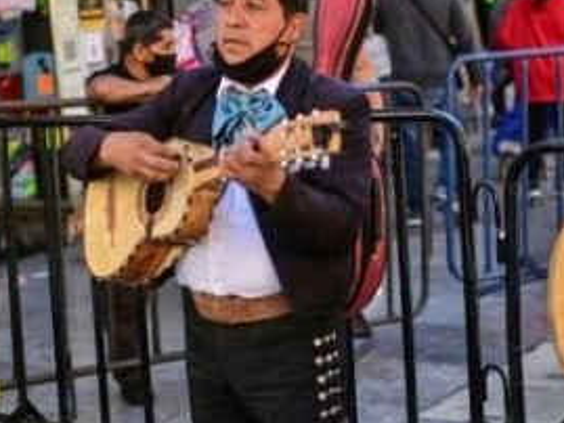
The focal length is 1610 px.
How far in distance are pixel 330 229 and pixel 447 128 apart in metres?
1.22

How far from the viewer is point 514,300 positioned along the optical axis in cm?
413

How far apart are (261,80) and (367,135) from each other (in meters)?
0.26

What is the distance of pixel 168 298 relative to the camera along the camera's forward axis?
8.53 metres

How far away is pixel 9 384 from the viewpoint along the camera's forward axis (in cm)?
644

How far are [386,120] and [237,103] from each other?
1.21 meters

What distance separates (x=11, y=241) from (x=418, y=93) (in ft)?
8.16

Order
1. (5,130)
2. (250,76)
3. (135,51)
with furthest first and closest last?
(135,51) > (5,130) > (250,76)

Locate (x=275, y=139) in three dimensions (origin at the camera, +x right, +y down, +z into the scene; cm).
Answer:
(-1, -14, 304)

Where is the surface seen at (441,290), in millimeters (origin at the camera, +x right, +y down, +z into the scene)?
(837, 413, 8427)

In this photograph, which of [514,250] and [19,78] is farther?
[19,78]

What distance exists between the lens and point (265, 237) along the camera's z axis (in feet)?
11.2

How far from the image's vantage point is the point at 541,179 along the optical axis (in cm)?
1024

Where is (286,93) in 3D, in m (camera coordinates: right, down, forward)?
(0.01, -0.25, 3.45)

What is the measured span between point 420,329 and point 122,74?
1924 mm

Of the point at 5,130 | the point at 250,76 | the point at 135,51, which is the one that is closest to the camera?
the point at 250,76

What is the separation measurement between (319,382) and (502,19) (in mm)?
8313

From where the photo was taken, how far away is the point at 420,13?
33.6 feet

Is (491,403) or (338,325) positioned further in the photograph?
(491,403)

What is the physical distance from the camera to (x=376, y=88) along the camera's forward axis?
684 cm

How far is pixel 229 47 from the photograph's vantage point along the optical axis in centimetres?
344

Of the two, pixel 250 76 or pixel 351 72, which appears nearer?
pixel 250 76

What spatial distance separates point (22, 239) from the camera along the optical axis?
10.1 meters
